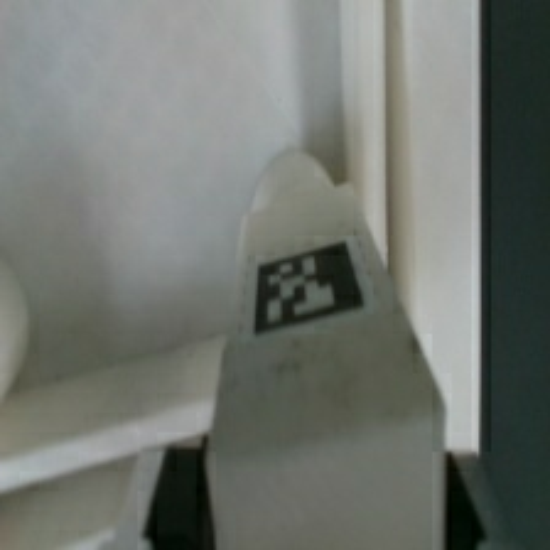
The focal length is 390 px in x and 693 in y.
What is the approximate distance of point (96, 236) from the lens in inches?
5.43

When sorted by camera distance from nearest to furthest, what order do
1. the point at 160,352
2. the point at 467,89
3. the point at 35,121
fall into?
the point at 467,89, the point at 35,121, the point at 160,352

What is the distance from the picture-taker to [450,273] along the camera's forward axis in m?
0.120

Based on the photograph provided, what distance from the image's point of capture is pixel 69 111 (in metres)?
0.129

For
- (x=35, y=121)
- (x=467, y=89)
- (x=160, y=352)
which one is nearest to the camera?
(x=467, y=89)

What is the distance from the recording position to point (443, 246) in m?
0.118

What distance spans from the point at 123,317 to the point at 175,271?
22mm

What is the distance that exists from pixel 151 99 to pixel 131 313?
1.78 inches

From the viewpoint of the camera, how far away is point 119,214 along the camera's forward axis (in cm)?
13.7

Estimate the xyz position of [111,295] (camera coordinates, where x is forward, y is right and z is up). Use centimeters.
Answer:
(14.3, -6.1, -0.5)

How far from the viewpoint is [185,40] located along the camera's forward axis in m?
0.127

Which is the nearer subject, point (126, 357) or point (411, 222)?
point (411, 222)

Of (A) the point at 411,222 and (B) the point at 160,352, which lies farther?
(B) the point at 160,352

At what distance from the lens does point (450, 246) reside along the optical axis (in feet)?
0.388

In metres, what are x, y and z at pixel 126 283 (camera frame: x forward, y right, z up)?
(0.142, -0.056, -0.003)

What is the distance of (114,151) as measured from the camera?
13.2 cm

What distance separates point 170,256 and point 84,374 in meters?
0.043

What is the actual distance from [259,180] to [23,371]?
0.098 metres

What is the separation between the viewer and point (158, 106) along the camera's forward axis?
5.14 inches

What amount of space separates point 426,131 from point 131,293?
0.105 meters

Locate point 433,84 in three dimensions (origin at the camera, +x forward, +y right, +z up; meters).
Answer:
(0.108, 0.043, 0.029)

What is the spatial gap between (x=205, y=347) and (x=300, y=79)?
0.215 feet
